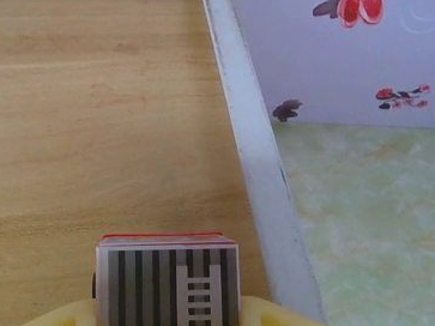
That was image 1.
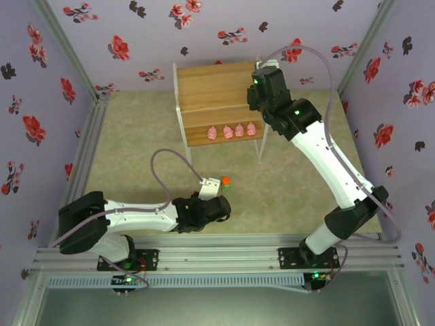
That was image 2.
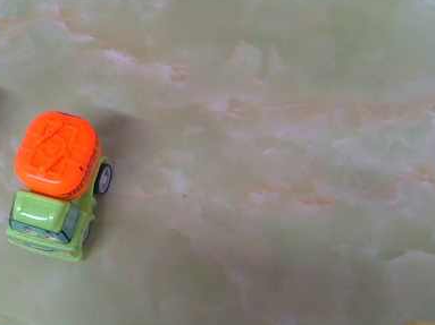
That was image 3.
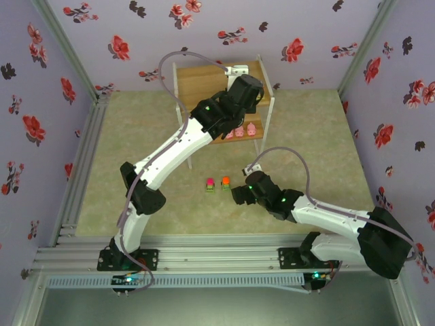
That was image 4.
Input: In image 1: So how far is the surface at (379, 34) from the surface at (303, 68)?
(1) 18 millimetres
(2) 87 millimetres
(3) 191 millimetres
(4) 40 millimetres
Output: 2
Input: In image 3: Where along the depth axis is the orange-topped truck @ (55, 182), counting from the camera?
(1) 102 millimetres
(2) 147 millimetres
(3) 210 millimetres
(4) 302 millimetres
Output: 2
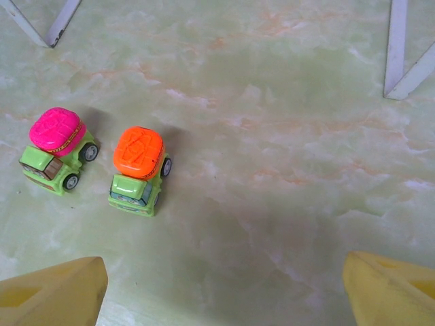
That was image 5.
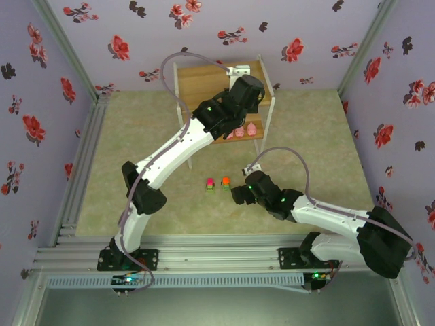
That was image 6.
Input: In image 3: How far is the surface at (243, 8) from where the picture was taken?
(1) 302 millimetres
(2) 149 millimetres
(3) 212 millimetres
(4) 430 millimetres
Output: 3
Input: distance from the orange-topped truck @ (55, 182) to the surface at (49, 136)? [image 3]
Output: 17 millimetres
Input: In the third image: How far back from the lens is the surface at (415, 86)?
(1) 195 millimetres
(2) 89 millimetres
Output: 1
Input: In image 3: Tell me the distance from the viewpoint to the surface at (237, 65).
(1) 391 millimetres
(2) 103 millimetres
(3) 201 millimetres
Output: 3
